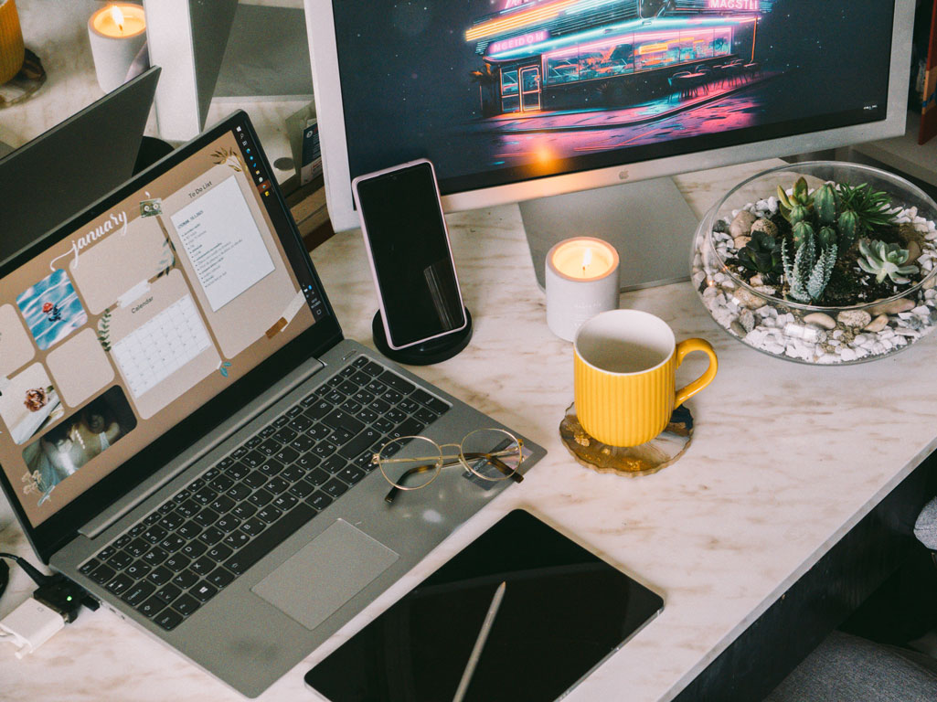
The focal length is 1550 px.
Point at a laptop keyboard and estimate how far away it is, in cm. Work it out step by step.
Position in the image: (261, 491)
Endpoints: (118, 595), (413, 384)
Span in the image = sqrt((413 - 118)^2 + (595 - 384)^2) = 363 px
Actual span: about 28.6 cm
Distance = focal length * actual span / span in the image = 1550 * 28.6 / 363 = 122.1 cm
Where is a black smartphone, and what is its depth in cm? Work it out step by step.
Position in the image: (409, 254)
Endpoints: (390, 168), (426, 340)
Span in the image = sqrt((426 - 390)^2 + (340 - 168)^2) = 176 px
Actual span: about 14.9 cm
Distance = focal length * actual span / span in the image = 1550 * 14.9 / 176 = 131.2 cm
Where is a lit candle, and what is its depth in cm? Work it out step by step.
Position in the image: (580, 283)
Endpoints: (560, 337), (595, 238)
Span in the image = sqrt((595 - 560)^2 + (337 - 238)^2) = 105 px
Actual span: about 8.9 cm
Distance = focal length * actual span / span in the image = 1550 * 8.9 / 105 = 131.4 cm
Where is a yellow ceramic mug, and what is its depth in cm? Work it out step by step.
Position in the image: (632, 375)
Endpoints: (601, 441), (656, 317)
Span in the image = sqrt((656 - 601)^2 + (441 - 317)^2) = 136 px
Actual span: about 10.6 cm
Distance = focal length * actual span / span in the image = 1550 * 10.6 / 136 = 120.8 cm
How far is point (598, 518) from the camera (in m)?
1.200
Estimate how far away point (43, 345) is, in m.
1.151
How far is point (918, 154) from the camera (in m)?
1.720
